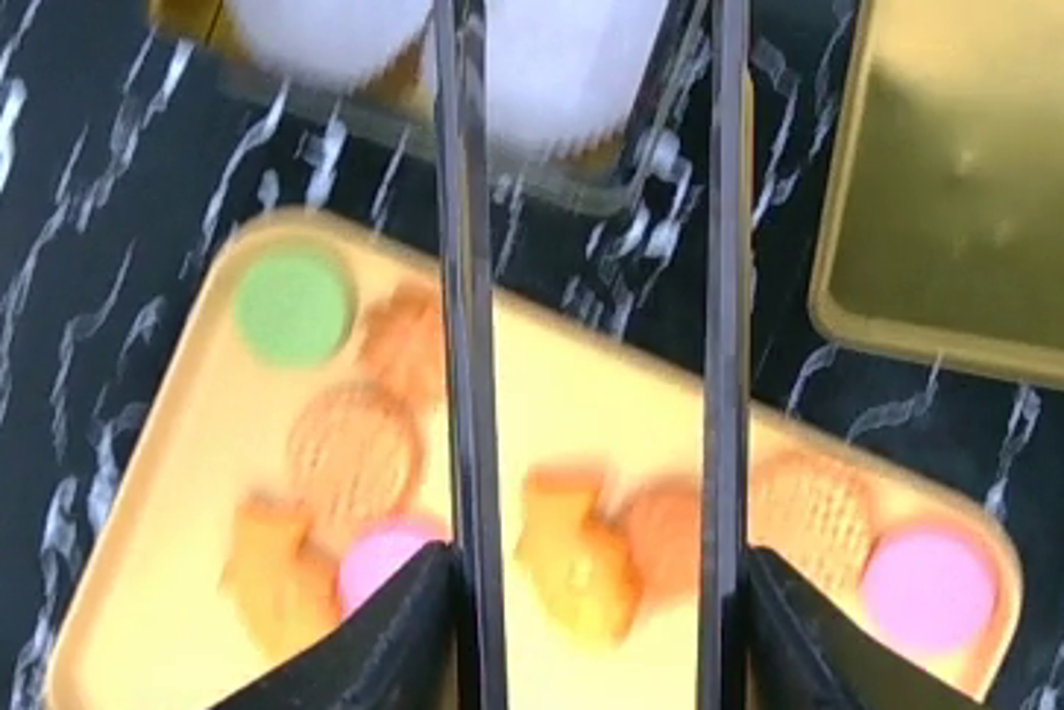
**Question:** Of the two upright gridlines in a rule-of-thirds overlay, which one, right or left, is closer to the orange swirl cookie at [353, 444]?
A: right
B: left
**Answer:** B

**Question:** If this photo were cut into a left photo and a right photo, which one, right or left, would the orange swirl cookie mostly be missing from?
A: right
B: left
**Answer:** A

